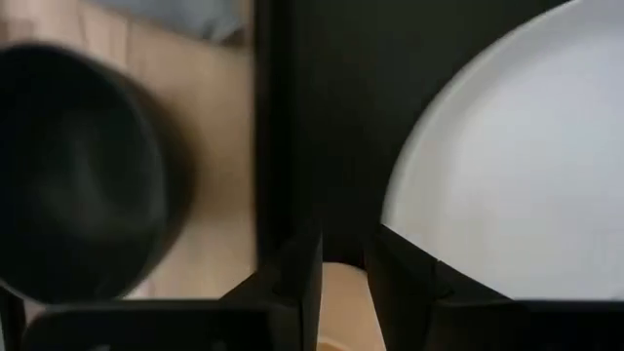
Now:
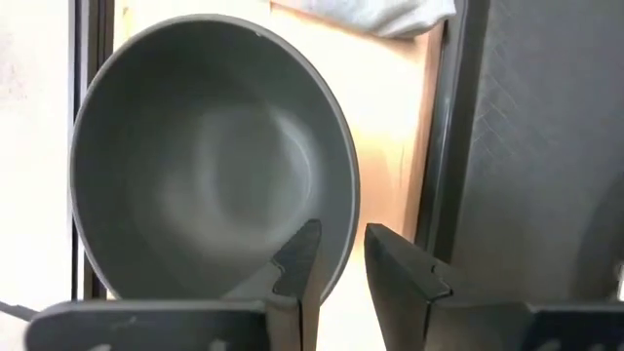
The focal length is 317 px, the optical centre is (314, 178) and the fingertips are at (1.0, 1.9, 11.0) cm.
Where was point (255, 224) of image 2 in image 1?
[135, 209]
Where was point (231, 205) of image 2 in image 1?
[109, 195]
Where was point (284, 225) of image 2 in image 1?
[153, 206]
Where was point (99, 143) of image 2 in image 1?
out of view
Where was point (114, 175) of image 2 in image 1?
out of view
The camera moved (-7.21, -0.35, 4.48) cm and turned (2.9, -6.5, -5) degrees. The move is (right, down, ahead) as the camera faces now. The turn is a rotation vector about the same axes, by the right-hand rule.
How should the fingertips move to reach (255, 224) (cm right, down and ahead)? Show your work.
In image 1: (135, 209)
Lens distortion: small
Corrected for the turn = (135, 209) rotated by (-2.9, 6.5, 5) degrees = (176, 210)
Disparity in x = 176 - 255 = -79 px
Pixels from centre = 176 - 314 = -138 px
Depth = (focal length * move right - pixels from centre * move ahead) / disparity = (317 * (-7.21) - (-138) * 4.48) / (-79) = (-2285.57 - (-618.24)) / (-79) = -1667.33 / (-79) = 21.1 cm
Right of the camera = (x - centre x) * depth / focal length = (255 - 314) * 21.1 / 317 = -3.9 cm
Down from the camera = (y - centre y) * depth / focal length = (224 - 178) * 21.1 / 317 = 3.1 cm
From the fingertips = (right, down, depth) - fingertips = (-3.9, 3.1, 21.1) - (1.0, 1.9, 11.0) = (-4.9, 1.2, 10.1) cm
Is that point where the fingertips would close? no
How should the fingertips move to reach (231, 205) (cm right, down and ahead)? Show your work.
In image 1: (109, 195)
Lens distortion: small
Corrected for the turn = (109, 195) rotated by (-2.9, 6.5, 5) degrees = (155, 194)
Disparity in x = 155 - 231 = -76 px
Pixels from centre = 155 - 314 = -159 px
Depth = (focal length * move right - pixels from centre * move ahead) / disparity = (317 * (-7.21) - (-159) * 4.48) / (-76) = (-2285.57 - (-712.32)) / (-76) = -1573.25 / (-76) = 20.7 cm
Right of the camera = (x - centre x) * depth / focal length = (231 - 314) * 20.7 / 317 = -5.4 cm
Down from the camera = (y - centre y) * depth / focal length = (205 - 178) * 20.7 / 317 = 1.8 cm
From the fingertips = (right, down, depth) - fingertips = (-5.4, 1.8, 20.7) - (1.0, 1.9, 11.0) = (-6.4, -0.1, 9.7) cm
Is that point where the fingertips would close? no
